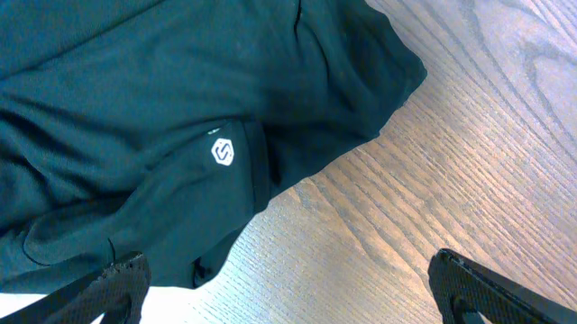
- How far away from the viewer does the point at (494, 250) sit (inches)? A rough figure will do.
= 11
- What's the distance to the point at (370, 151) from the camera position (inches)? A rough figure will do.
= 10
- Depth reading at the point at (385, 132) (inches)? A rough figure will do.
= 10
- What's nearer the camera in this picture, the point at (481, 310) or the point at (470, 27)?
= point at (481, 310)
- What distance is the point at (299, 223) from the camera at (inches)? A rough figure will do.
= 10
